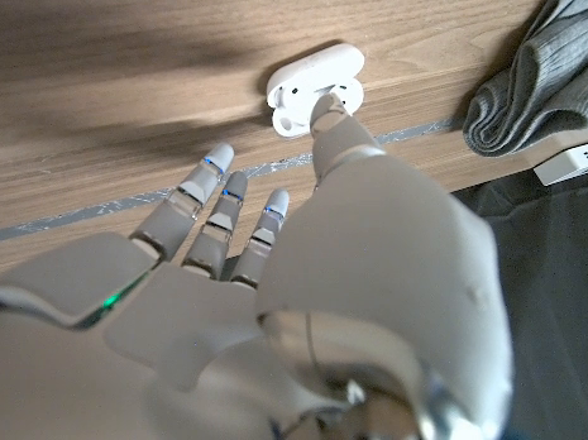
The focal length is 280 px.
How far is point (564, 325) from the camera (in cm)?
56.7
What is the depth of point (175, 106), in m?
0.172
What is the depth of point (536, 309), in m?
0.574
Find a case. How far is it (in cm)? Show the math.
Location: (311, 84)
Opposite edges: (274, 109), (359, 71)
Size in the image = sqrt((359 - 274)**2 + (109 - 71)**2) = 93 px
Physical size ~ 5.6 cm
Depth = focal length * physical size / size in the image = 280 * 5.6 / 93 = 16.9 cm
